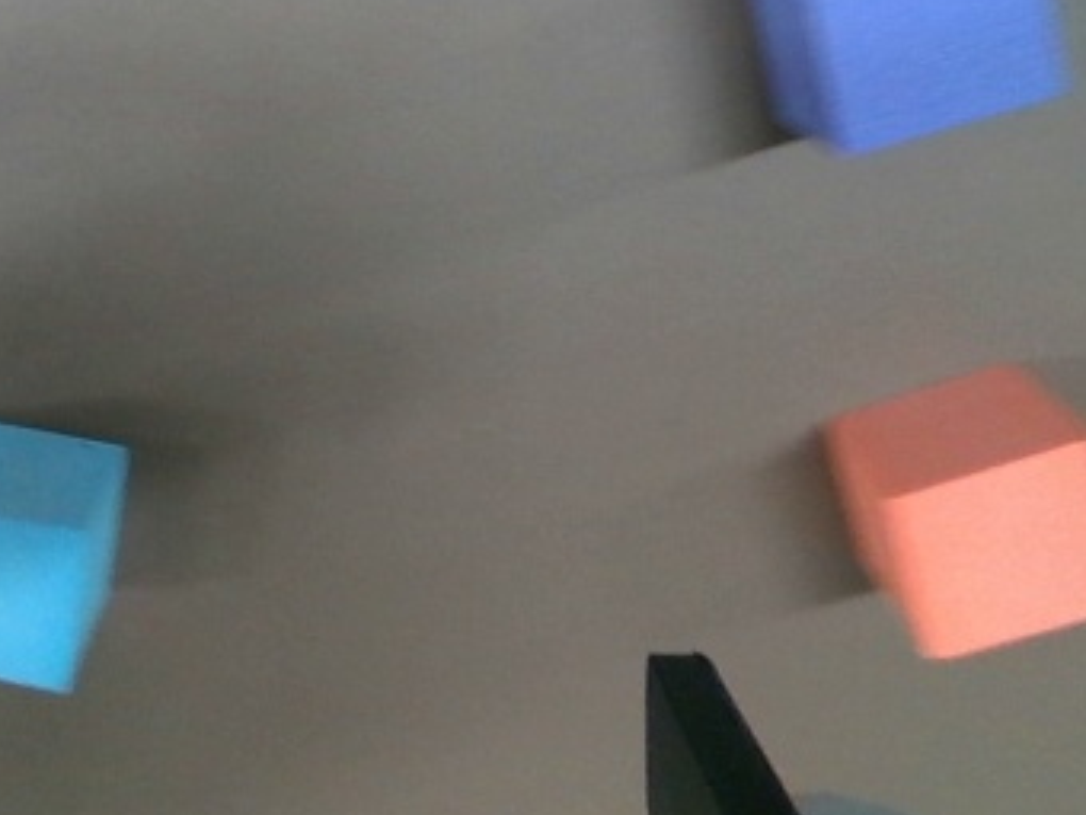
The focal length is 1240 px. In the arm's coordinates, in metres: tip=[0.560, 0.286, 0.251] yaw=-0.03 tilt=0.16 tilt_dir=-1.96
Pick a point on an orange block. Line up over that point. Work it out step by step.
Orange block: at (978, 487)
Spot straight below the gripper: (368, 209)
Gap right in the picture ≈ 0.184 m
Gap up in the picture ≈ -0.074 m
Picture right, in the arm's axes = (cos(yaw), sin(yaw)) = (cos(-0.03), sin(-0.03)) = (1.000, -0.030)
Picture up, in the arm's axes = (-sin(yaw), cos(yaw)) = (0.030, 1.000)
Move = gap right × picture right + gap up × picture up = 0.184 × (1.000, -0.030) + (-0.074) × (0.030, 1.000) = (0.182, -0.080) m
New position = tip + move = (0.560, 0.286) + (0.182, -0.080) = (0.742, 0.206) m
Length of the move = √(0.182² + (-0.080)²) = 0.199 m
Lined up already (within 0.02 m)? 0.199 ≥ 0.02, so no
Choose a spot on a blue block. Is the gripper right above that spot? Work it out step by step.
Blue block: at (908, 17)
Spot straight below the gripper: (368, 209)
Gap right in the picture ≈ 0.146 m
Gap up in the picture ≈ 0.067 m
Picture right, in the arm's axes = (cos(yaw), sin(yaw)) = (cos(-0.03), sin(-0.03)) = (1.000, -0.030)
Picture up, in the arm's axes = (-sin(yaw), cos(yaw)) = (0.030, 1.000)
Move = gap right × picture right + gap up × picture up = 0.146 × (1.000, -0.030) + 0.067 × (0.030, 1.000) = (0.148, 0.063) m
New position = tip + move = (0.560, 0.286) + (0.148, 0.063) = (0.708, 0.349) m
Length of the move = √(0.148² + 0.063²) = 0.161 m
Lined up (within 0.02 m)? 0.161 ≥ 0.02, so no
